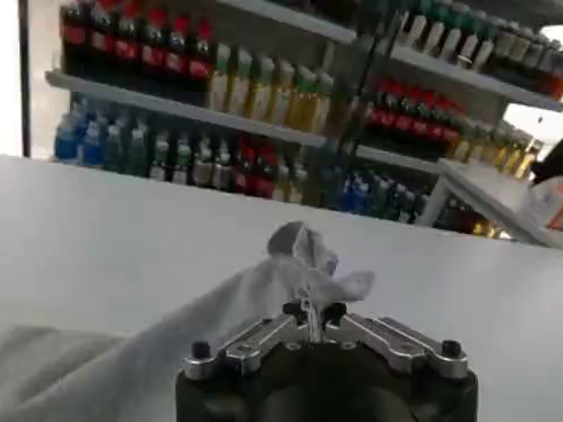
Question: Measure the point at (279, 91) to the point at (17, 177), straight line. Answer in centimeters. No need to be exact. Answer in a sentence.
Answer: The point at (279, 91) and the point at (17, 177) sit about 94 cm from each other.

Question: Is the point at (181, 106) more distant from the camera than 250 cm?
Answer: no

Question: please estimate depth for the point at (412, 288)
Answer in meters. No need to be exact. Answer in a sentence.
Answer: The z-distance from the camera to the point at (412, 288) is 0.49 m.

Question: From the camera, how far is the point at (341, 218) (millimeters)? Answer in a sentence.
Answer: From the viewpoint of this photo, the point at (341, 218) is 619 mm away.

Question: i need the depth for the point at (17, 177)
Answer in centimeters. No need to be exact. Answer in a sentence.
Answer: Seen from the camera, the point at (17, 177) lies at a depth of 46 cm.

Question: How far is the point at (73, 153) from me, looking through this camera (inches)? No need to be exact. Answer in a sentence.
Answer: The camera sees the point at (73, 153) at a depth of 49 in.

